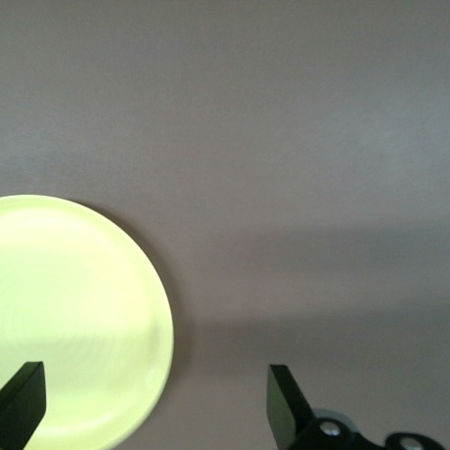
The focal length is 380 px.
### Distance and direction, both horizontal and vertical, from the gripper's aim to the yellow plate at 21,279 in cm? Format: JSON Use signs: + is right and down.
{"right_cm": -9.8, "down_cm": -2.1}

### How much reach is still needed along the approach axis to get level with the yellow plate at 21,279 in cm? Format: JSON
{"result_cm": 9.1}

